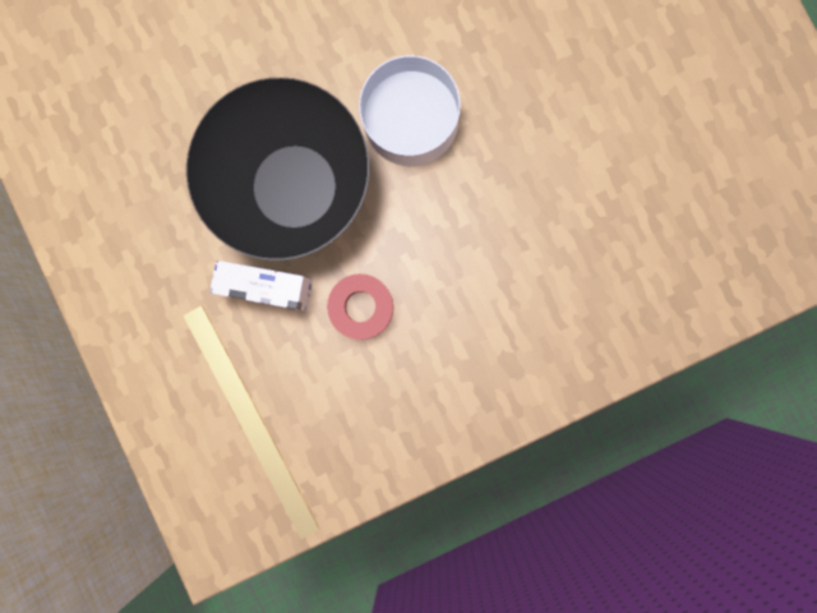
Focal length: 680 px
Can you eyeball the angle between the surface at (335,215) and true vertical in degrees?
37
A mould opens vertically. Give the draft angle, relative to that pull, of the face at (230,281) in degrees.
90
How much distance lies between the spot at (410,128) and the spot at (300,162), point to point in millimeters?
122
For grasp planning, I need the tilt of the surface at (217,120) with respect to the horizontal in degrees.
72
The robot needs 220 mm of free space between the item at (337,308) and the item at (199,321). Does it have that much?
no
